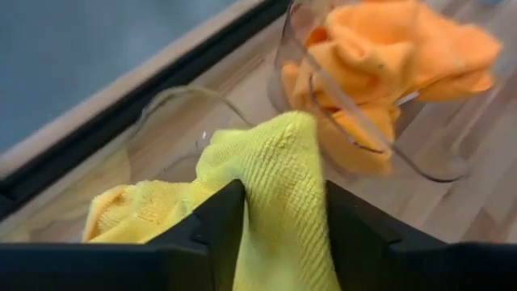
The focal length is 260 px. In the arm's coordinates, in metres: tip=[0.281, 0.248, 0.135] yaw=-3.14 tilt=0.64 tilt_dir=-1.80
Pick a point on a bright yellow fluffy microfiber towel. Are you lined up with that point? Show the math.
Bright yellow fluffy microfiber towel: at (266, 156)
Spot straight below the gripper: (284, 193)
Offset right in the image ≈ -0.011 m
Offset up in the image ≈ 0.012 m
Image right, in the arm's axes = (cos(yaw), sin(yaw)) = (cos(-3.14), sin(-3.14)) = (-1.000, -0.002)
Image up, in the arm's axes = (-sin(yaw), cos(yaw)) = (0.002, -1.000)
Move = offset right × image right + offset up × image up = -0.011 × (-1.000, -0.002) + 0.012 × (0.002, -1.000) = (0.011, -0.012) m
New position = tip + move = (0.281, 0.248) + (0.011, -0.012) = (0.292, 0.236) m
Length of the move = √(0.011² + (-0.012)²) = 0.016 m
Lined up (within 0.02 m)? 0.016 < 0.02, so yes
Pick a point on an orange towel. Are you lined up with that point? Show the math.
Orange towel: at (392, 51)
Spot straight below the gripper: (284, 193)
Offset right in the image ≈ 0.105 m
Offset up in the image ≈ 0.120 m
Image right, in the arm's axes = (cos(yaw), sin(yaw)) = (cos(-3.14), sin(-3.14)) = (-1.000, -0.002)
Image up, in the arm's axes = (-sin(yaw), cos(yaw)) = (0.002, -1.000)
Move = offset right × image right + offset up × image up = 0.105 × (-1.000, -0.002) + 0.120 × (0.002, -1.000) = (-0.105, -0.120) m
New position = tip + move = (0.281, 0.248) + (-0.105, -0.120) = (0.176, 0.128) m
Length of the move = √((-0.105)² + (-0.120)²) = 0.159 m
Lined up (within 0.02 m)? 0.159 ≥ 0.02, so no
